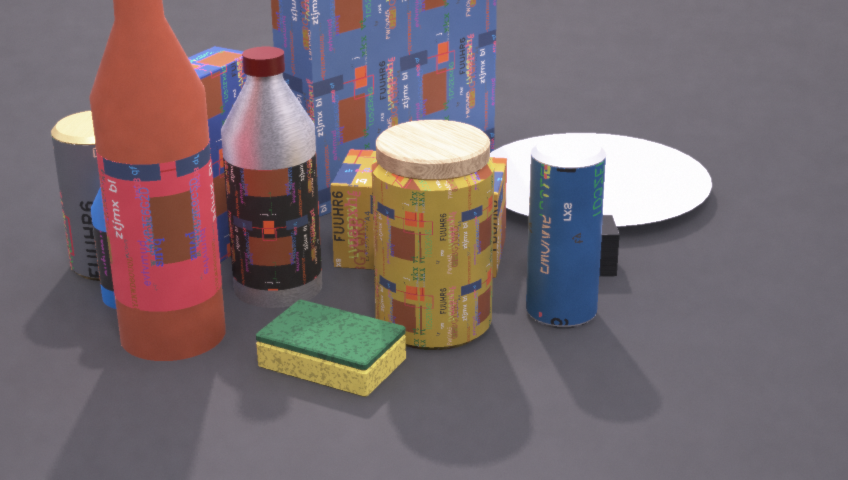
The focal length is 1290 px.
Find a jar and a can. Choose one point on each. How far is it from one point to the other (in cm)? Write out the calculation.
Jar: at (434, 232), depth: about 87.5 cm
Can: at (565, 230), depth: about 90.9 cm
Gap in the image plane: about 9.2 cm
Depth gap = 90.9 - 87.5 = 3.4 cm
Distance = sqrt(gap in the image plane^2 + depth gap^2) = sqrt(9.2^2 + 3.4^2) = 9.8 cm
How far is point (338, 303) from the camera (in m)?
0.985
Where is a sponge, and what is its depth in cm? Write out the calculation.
Position in the image: (331, 347)
Edge pixels: (261, 329), (398, 364)
Apparent span = sqrt((398 - 261)^2 + (364 - 329)^2) = 141 px
Physical span: about 9.7 cm
Distance from the camera = focal length * physical span / apparent span = 1290 * 9.7 / 141 = 88.7 cm
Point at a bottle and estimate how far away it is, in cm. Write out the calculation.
Position in the image: (271, 188)
Edge pixels: (225, 180), (316, 174)
Apparent span = sqrt((316 - 225)^2 + (180 - 174)^2) = 91 px
Physical span: about 6.7 cm
Distance from the camera = focal length * physical span / apparent span = 1290 * 6.7 / 91 = 95.0 cm
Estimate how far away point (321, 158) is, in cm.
110.5
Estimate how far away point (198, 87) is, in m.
0.857
